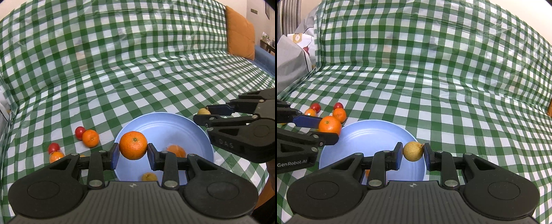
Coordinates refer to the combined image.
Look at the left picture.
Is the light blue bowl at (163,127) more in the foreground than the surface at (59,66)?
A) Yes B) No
A)
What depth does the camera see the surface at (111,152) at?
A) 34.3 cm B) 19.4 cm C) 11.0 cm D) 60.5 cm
C)
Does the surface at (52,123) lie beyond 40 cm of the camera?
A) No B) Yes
A)
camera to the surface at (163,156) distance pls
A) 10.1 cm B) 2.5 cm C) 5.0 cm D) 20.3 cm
A)
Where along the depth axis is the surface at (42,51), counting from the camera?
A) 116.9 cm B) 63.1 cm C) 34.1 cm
C)
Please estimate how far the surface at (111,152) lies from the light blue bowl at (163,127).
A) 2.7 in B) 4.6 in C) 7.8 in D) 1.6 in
C)
